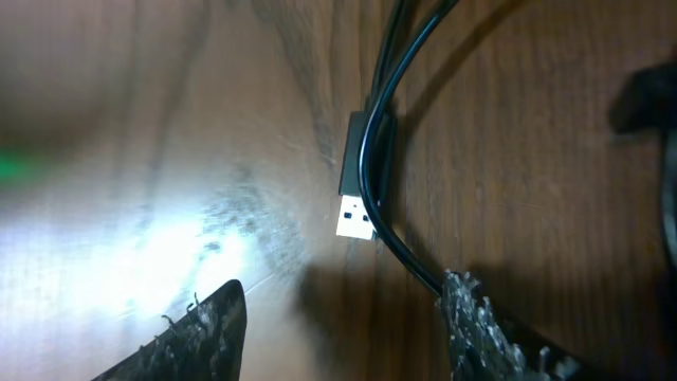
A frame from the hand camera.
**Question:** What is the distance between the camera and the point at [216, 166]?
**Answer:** about 12.3 centimetres

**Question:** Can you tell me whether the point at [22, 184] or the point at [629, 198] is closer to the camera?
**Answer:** the point at [629, 198]

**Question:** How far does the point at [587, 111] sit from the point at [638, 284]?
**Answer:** about 5.1 centimetres

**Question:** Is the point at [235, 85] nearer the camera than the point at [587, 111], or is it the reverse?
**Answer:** the point at [587, 111]

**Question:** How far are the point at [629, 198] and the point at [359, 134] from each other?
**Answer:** about 8.1 centimetres

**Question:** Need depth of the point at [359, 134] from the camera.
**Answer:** about 11.3 centimetres

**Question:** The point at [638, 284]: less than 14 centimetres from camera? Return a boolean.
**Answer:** true

